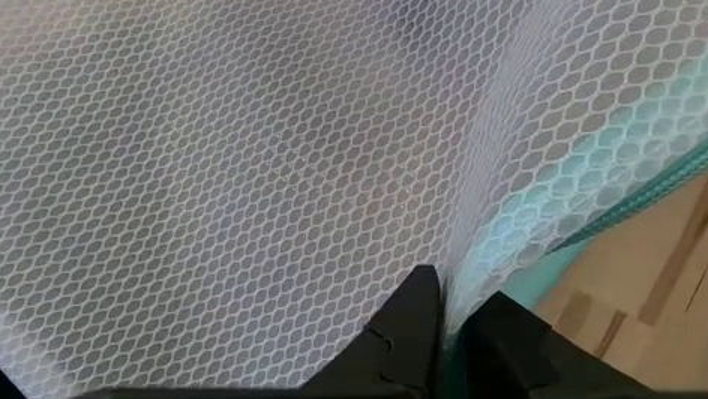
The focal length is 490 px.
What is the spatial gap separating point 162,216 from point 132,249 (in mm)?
15

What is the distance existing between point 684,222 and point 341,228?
0.510 feet

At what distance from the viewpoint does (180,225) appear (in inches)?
7.15

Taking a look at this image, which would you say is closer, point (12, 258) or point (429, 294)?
point (429, 294)

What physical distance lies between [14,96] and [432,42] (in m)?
0.154

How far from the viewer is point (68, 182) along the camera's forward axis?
0.612 feet

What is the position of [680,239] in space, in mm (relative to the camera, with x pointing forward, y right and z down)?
(204, 146, 18)

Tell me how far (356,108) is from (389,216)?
4.3 cm

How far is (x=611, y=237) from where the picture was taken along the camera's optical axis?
205 mm

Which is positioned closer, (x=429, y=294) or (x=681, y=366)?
(x=429, y=294)

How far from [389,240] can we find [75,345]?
0.367 feet

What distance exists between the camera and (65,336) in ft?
0.566

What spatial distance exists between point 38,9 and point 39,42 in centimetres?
1.2

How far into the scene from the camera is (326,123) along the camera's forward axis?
0.183 meters

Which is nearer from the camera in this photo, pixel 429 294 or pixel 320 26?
pixel 429 294

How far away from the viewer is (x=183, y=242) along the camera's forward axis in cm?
18.0

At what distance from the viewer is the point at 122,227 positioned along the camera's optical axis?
0.183 m

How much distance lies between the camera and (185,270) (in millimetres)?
177

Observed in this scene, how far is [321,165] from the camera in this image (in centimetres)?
18.0

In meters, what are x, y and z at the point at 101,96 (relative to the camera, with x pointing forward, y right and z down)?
(0.191, -0.094, -0.039)

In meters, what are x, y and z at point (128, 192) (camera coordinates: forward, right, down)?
(0.186, -0.082, -0.002)
